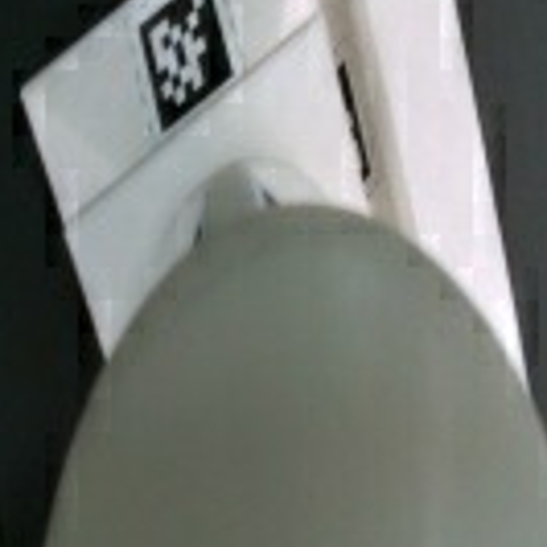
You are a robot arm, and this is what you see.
I'd like the distance from the camera to the spot at pixel (51,10).
(A) 9.8 cm
(B) 3.0 cm
(C) 17.7 cm
(D) 5.4 cm
Answer:
C
Estimate the distance that separates the spot at pixel (507,384) and the spot at pixel (100,154).
(A) 4.6 cm
(B) 12.8 cm
(C) 6.5 cm
(D) 9.1 cm
Answer:
B
The spot at pixel (302,174) to the spot at pixel (51,10), how far?
(A) 4.2 cm
(B) 17.8 cm
(C) 8.6 cm
Answer:
C
Give me the depth of the spot at pixel (512,76).
(A) 11.2 cm
(B) 6.3 cm
(C) 20.0 cm
Answer:
C
How far off is the spot at pixel (388,113) from whoever took this picture?
(A) 16.7 cm
(B) 26.3 cm
(C) 41.4 cm
Answer:
A
How far is the spot at pixel (100,154) from me, looking through this camera?
(A) 36.4 cm
(B) 76.4 cm
(C) 8.3 cm
(D) 17.4 cm
Answer:
D
